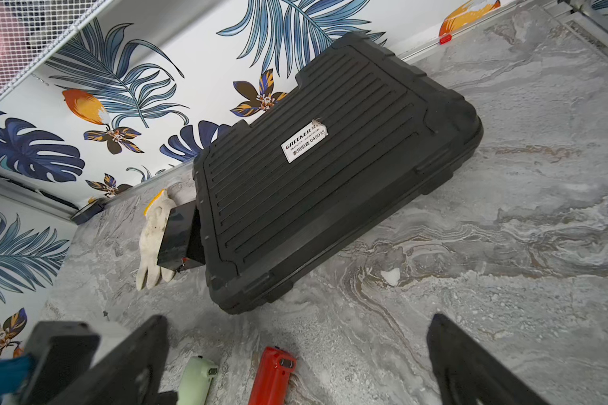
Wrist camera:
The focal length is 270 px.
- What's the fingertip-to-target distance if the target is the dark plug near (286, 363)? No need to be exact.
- Around 0.24 m to the dark plug near (286, 363).
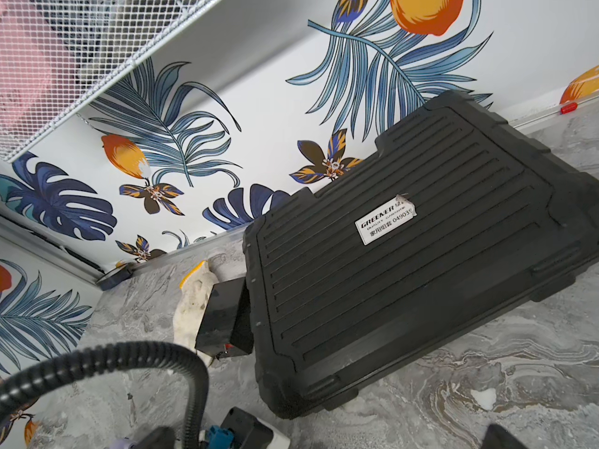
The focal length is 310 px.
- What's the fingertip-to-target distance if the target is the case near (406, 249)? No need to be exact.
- Around 0.25 m to the case near (406, 249).
